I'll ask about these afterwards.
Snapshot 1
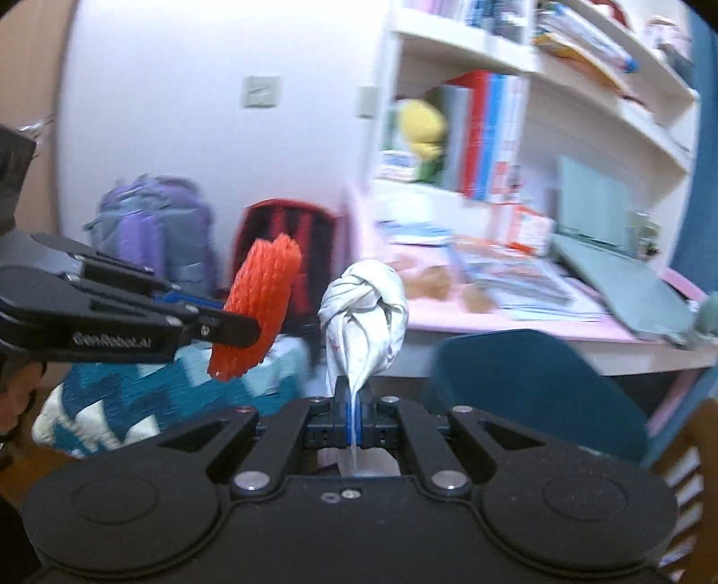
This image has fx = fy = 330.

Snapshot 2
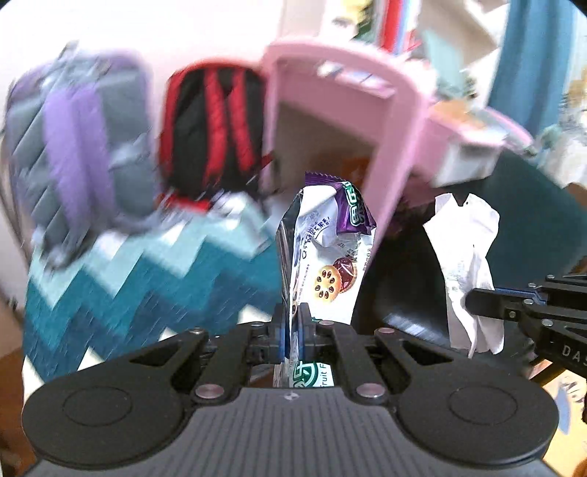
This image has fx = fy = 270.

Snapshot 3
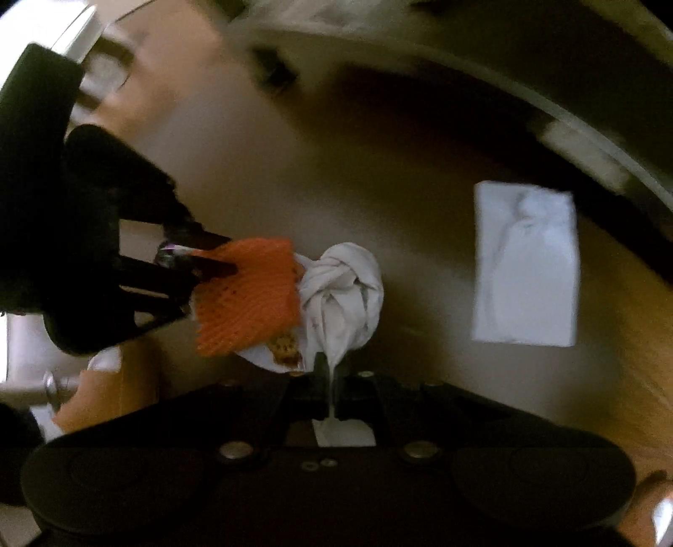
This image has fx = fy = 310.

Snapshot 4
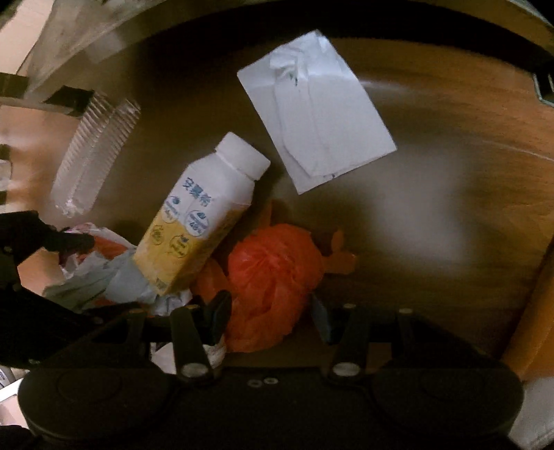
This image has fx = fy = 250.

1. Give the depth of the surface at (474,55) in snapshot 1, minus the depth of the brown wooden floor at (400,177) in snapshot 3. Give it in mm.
283
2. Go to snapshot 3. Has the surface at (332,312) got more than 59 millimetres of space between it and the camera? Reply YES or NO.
YES
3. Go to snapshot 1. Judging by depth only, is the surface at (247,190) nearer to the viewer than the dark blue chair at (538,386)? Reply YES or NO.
NO
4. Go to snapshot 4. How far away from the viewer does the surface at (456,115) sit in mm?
146
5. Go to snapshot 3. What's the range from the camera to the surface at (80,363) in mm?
312
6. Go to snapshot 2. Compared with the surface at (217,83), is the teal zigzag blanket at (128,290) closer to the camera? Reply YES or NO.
YES
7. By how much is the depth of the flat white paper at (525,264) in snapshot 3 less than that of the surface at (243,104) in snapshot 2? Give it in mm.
414
